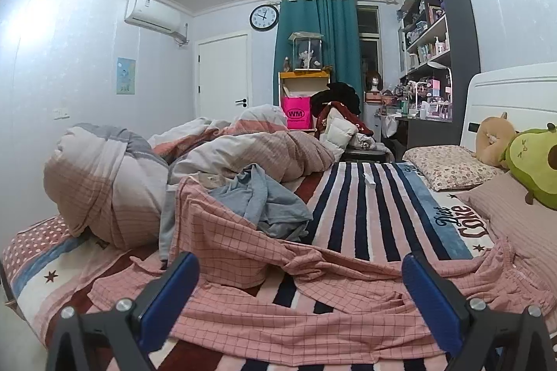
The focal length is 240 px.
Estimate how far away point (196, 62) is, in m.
3.073
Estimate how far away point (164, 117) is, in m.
2.657
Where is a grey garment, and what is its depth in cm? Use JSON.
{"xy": [254, 196], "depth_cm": 51.9}
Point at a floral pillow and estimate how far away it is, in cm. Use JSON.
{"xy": [449, 167], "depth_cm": 91.2}
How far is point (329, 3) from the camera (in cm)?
246.6
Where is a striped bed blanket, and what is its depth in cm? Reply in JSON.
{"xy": [388, 219], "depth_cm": 69.5}
